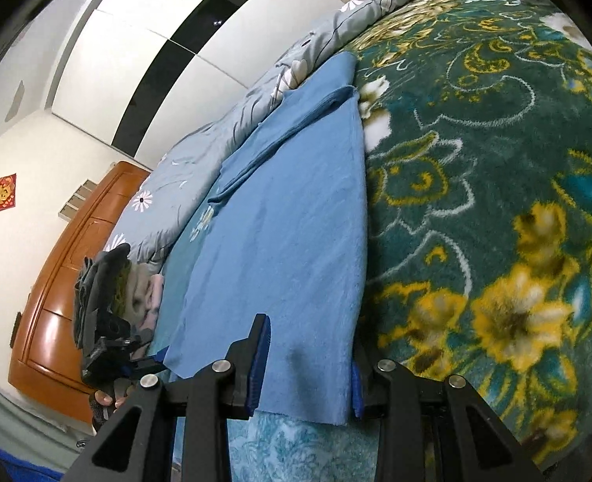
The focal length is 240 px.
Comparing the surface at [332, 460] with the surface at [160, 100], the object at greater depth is the surface at [160, 100].
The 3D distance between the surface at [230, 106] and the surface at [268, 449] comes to 199 centimetres.
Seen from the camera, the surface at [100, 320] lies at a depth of 27 centimetres.
